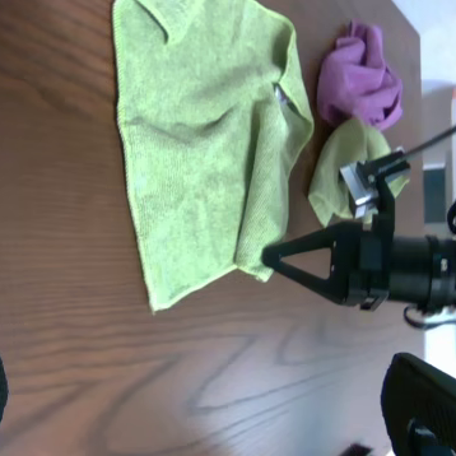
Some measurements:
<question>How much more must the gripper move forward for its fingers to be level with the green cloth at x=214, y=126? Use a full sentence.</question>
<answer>The forward distance from the fingertips along the approach axis to the green cloth at x=214, y=126 is 30.0 cm.</answer>
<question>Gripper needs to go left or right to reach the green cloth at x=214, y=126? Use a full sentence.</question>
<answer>To line up with the green cloth at x=214, y=126, the gripper must shift right.</answer>
